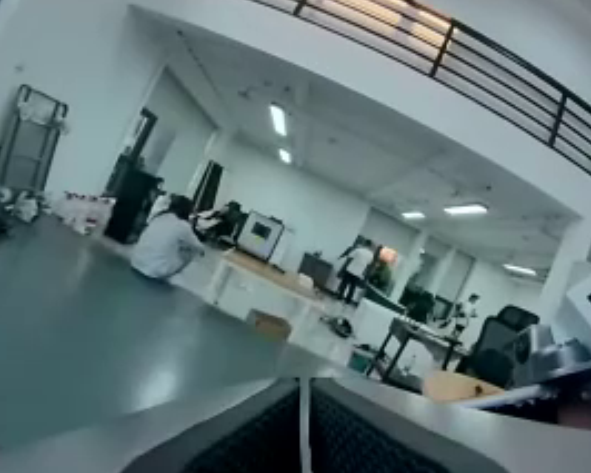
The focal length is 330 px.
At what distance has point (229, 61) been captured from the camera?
4124mm

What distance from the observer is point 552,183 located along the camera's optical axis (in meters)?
2.90

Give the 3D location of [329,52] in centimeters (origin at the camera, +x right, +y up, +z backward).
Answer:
(32.0, 170.5, -283.8)

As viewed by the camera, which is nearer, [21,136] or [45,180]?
[21,136]

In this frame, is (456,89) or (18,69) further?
(456,89)

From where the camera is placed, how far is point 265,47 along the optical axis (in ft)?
9.32

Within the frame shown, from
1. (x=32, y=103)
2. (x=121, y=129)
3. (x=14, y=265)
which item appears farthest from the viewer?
(x=121, y=129)

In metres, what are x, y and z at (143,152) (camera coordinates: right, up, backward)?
(-2.519, 1.380, -5.167)

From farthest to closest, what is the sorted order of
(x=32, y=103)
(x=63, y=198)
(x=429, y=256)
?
1. (x=429, y=256)
2. (x=63, y=198)
3. (x=32, y=103)

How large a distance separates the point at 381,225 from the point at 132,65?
6428 mm

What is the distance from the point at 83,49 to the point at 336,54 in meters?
2.43

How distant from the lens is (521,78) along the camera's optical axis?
9.831ft

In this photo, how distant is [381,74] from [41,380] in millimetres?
3257

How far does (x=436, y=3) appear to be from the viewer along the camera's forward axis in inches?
117.31

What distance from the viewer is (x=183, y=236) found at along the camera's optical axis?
9.501 ft

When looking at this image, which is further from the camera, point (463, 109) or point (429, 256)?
point (429, 256)

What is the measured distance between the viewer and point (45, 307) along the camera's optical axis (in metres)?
1.57

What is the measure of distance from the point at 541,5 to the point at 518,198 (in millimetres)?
2465

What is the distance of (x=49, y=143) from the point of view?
8.910ft

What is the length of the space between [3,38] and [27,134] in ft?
2.81

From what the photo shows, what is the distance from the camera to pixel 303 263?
26.629ft

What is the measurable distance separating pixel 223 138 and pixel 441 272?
20.890 ft

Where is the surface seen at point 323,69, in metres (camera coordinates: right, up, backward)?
(0.255, 1.523, -2.851)
